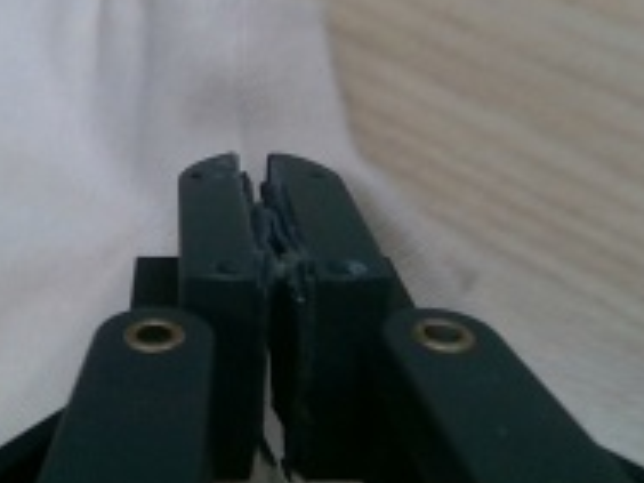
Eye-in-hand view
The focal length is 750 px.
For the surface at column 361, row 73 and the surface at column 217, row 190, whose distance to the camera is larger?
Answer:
the surface at column 361, row 73
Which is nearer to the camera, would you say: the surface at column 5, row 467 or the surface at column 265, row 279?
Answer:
the surface at column 5, row 467
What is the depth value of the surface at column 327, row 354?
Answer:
3.1 inches
